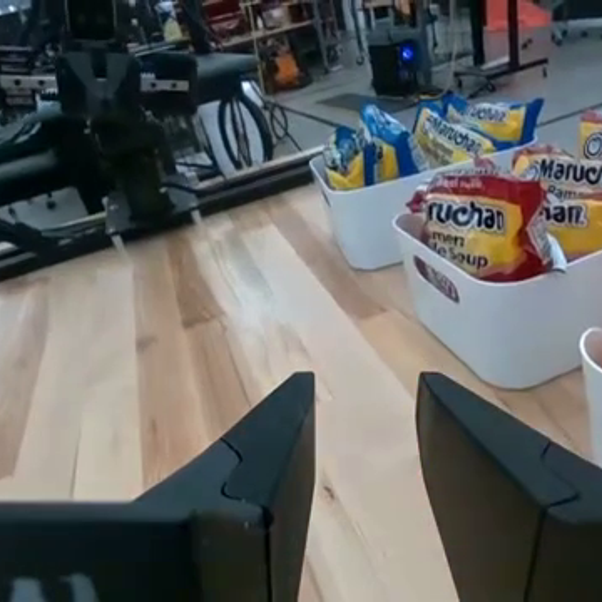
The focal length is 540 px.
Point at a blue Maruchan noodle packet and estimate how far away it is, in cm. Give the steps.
Position in the image: (504, 119)
Edges: (447, 116), (536, 122)
Size in the image = √((536 - 447)² + (122 - 116)²) = 89 px
Real size ≈ 8.9 cm
Depth = focal length · real size / size in the image = 540 · 8.9 / 89 = 54.0 cm
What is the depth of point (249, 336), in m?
0.451
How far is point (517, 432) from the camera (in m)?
0.077
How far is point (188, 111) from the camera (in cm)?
57.1
